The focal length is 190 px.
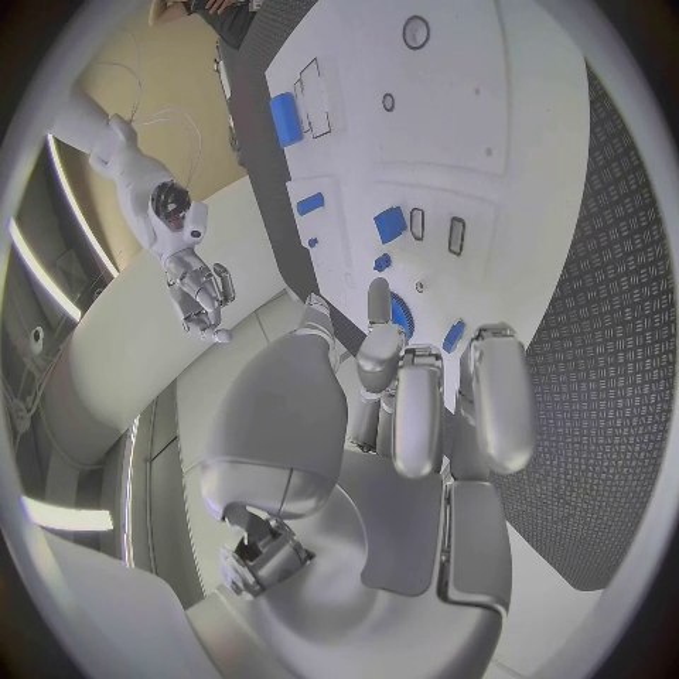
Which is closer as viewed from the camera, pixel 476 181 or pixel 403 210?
pixel 476 181

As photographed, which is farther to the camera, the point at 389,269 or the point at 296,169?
the point at 296,169

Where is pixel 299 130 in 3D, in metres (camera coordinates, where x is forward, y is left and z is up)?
(0.197, 0.059, 0.231)

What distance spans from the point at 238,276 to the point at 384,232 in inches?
63.16

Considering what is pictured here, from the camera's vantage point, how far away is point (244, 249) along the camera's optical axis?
1387 millimetres

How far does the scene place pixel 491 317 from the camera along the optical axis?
0.129 metres

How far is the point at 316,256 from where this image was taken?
348mm

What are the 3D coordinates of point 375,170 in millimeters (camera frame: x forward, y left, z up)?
(153, -31, 131)

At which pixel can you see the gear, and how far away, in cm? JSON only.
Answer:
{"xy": [408, 316], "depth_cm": 21.3}

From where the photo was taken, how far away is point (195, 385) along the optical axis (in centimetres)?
109.4

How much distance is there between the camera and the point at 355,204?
0.662ft

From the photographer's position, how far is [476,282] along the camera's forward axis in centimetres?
12.6

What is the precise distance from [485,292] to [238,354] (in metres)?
1.375

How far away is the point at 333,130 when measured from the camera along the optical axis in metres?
0.156

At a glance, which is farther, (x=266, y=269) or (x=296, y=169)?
(x=266, y=269)

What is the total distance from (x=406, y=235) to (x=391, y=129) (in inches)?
3.07

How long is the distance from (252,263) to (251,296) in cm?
22.6

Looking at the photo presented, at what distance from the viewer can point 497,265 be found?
10.7cm
